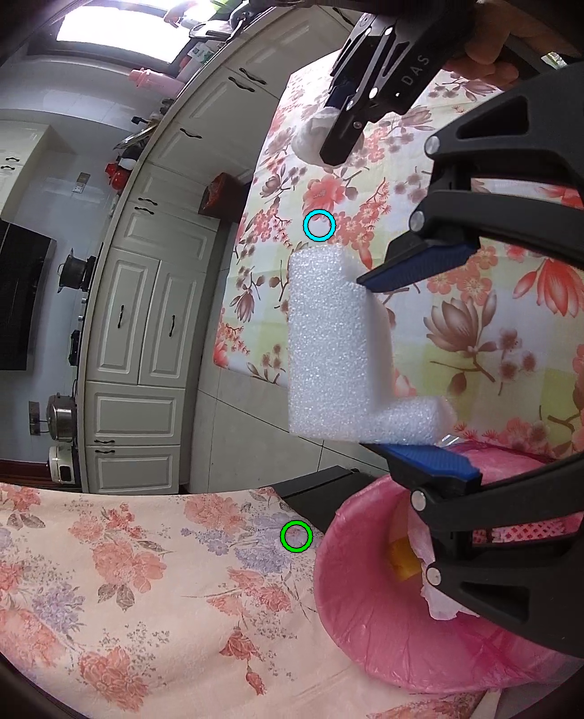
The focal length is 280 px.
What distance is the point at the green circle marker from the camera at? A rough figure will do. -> around 43 cm
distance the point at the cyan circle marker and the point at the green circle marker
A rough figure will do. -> around 50 cm
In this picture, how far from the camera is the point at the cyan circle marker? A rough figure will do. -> around 32 cm
